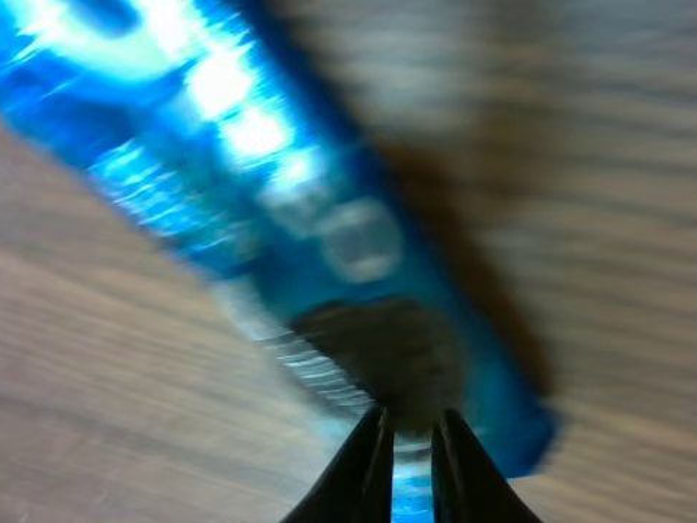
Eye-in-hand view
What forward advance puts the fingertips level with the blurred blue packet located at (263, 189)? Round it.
Close to 4 cm.
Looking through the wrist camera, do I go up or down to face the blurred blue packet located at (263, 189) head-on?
Move up in the image.
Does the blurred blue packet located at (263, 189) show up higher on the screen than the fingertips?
Yes.
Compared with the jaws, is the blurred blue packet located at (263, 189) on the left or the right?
The answer is left.
